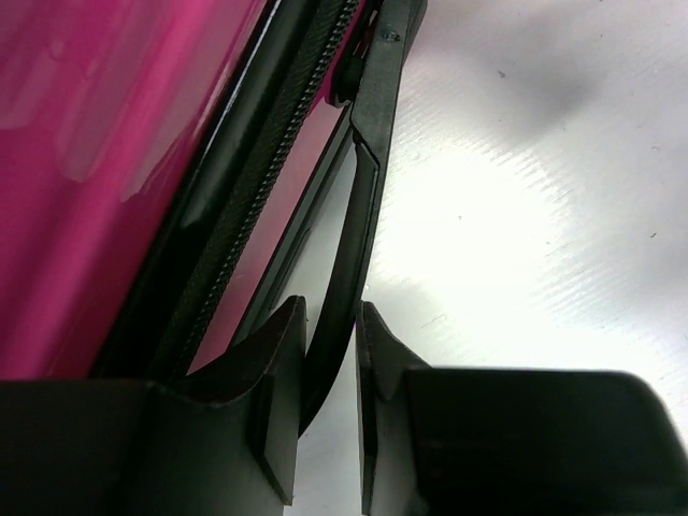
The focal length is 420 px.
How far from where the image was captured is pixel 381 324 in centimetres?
11.5

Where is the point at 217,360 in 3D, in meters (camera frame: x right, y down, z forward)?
(-0.027, 0.021, 0.091)

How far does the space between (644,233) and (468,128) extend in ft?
0.304

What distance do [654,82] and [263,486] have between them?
229mm

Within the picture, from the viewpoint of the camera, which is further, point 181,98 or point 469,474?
point 181,98

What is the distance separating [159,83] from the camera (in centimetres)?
8.6

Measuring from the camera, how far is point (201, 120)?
9.7 centimetres

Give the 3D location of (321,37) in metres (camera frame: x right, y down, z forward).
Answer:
(-0.005, -0.059, 0.107)

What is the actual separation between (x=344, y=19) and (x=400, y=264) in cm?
11.1

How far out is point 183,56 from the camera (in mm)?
86

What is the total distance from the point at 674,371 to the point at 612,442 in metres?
0.199

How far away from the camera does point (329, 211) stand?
0.659 feet

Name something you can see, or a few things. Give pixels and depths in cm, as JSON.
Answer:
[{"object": "black handle strap", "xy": [360, 214], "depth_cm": 12.6}]

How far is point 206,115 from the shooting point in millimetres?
97

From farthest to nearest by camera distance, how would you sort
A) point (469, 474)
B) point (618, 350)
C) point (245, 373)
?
1. point (618, 350)
2. point (245, 373)
3. point (469, 474)

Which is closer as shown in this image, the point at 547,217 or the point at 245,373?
the point at 245,373

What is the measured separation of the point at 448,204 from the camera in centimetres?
19.5

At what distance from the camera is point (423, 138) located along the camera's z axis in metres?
0.198
